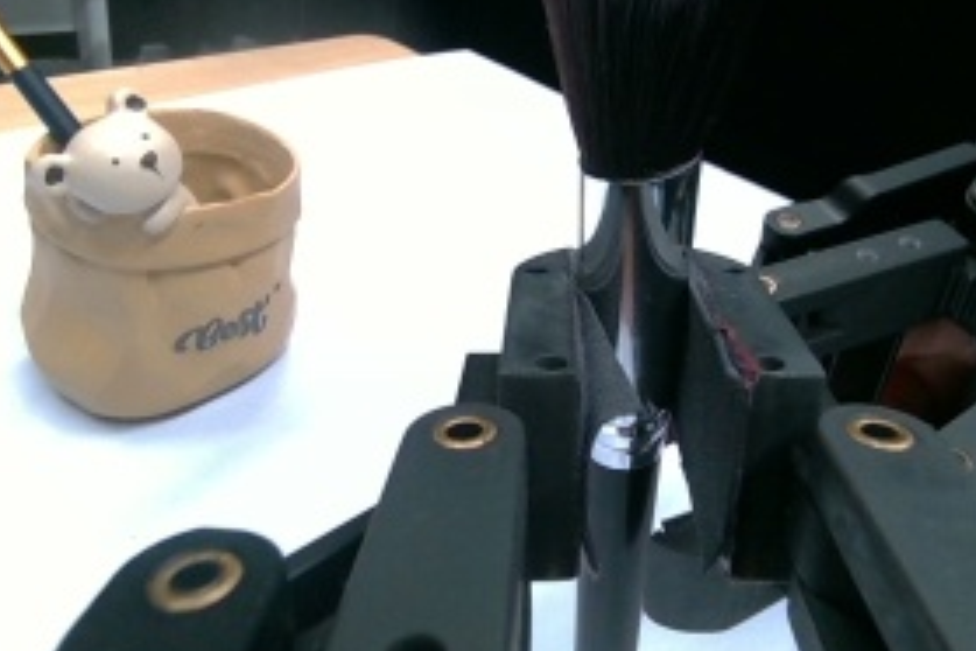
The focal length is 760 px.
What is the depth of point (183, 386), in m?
0.241
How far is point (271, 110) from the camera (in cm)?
45.4
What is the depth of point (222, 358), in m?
0.247
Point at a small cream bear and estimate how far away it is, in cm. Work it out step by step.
Location: (117, 166)
Opposite edges: (78, 215), (171, 135)
Size in the image = √((171 − 78)² + (215 − 135)²) = 123 px
True size ≈ 3.2 cm
Depth = focal length × true size / size in the image = 760 × 3.2 / 123 = 19.8 cm
